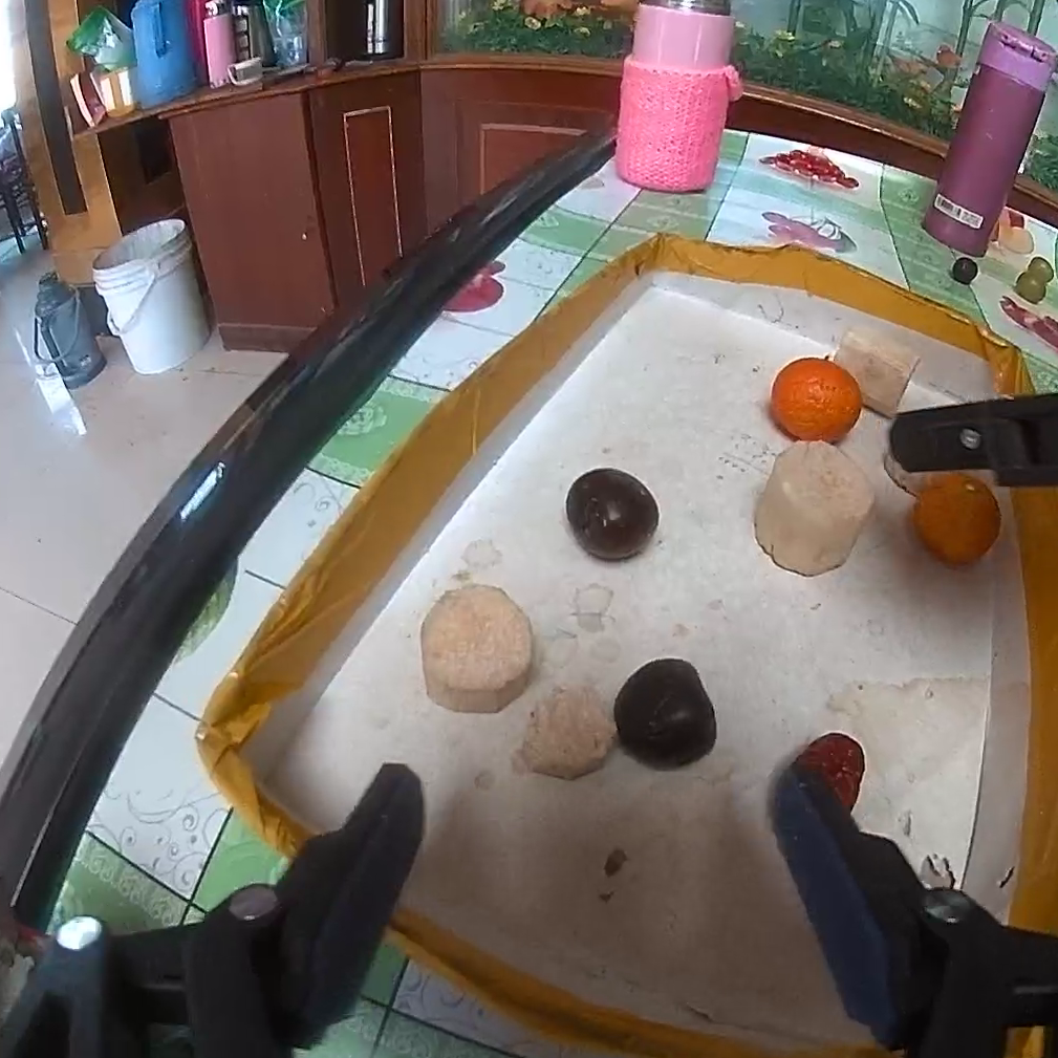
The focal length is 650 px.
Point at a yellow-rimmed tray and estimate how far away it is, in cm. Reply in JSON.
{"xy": [686, 954], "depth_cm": 13.0}
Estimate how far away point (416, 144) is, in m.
1.092
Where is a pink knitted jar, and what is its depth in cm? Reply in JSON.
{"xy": [673, 111], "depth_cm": 34.0}
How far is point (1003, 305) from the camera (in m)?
0.366
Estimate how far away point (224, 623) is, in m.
0.170
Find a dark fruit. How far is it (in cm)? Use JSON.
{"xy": [662, 708], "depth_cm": 14.9}
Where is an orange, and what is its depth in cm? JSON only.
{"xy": [814, 395], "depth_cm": 21.7}
